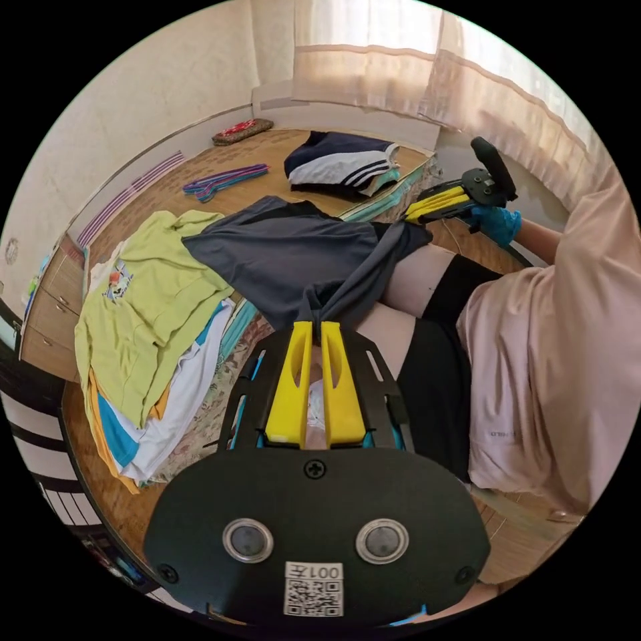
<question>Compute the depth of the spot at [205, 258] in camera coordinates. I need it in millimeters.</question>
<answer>378 mm</answer>
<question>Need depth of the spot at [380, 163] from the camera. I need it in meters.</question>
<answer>0.407 m</answer>
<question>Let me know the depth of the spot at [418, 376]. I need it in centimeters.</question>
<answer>21.5 cm</answer>
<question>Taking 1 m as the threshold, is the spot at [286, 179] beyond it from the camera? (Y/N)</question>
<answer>N</answer>
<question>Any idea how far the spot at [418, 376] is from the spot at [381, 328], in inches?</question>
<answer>3.1 in</answer>
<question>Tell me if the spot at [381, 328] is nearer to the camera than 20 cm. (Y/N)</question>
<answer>N</answer>
